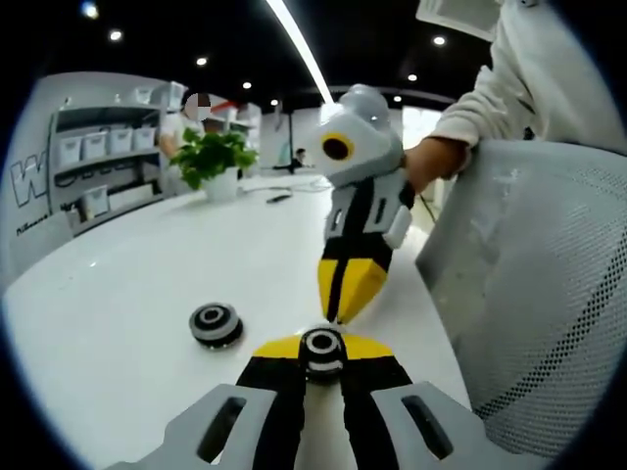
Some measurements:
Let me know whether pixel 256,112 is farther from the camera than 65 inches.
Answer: yes
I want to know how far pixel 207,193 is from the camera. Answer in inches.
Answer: Pixel 207,193 sits about 28.6 inches away.
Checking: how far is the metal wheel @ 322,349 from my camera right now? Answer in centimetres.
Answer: That's 12.0 centimetres.
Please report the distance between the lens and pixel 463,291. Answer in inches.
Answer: Looks like 7.2 inches.
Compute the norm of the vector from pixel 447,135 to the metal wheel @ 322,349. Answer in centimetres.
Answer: It comes to 26.4 centimetres.
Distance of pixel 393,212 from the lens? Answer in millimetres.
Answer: Approximately 147 millimetres.
